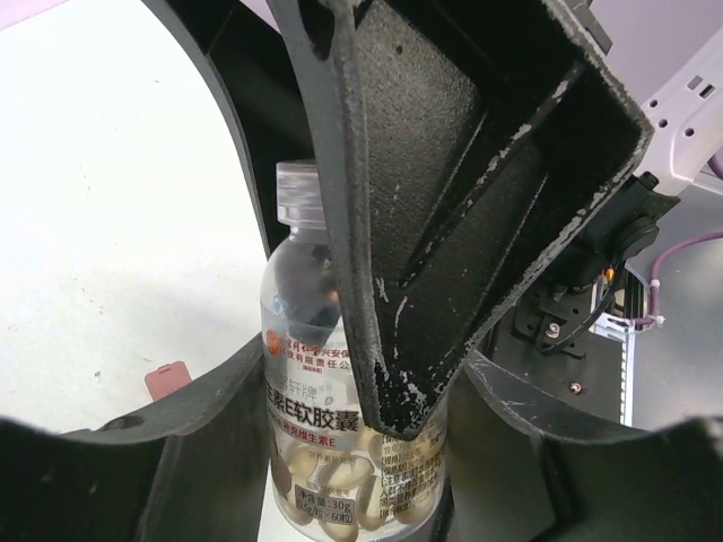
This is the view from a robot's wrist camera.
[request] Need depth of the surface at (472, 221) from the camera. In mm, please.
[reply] 89
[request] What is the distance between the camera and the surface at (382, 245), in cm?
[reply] 8.3
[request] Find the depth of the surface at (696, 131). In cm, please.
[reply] 30.5
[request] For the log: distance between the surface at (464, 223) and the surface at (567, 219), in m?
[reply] 0.021
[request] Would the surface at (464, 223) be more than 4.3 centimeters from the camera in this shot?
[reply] yes
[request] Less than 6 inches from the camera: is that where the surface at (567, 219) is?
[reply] yes
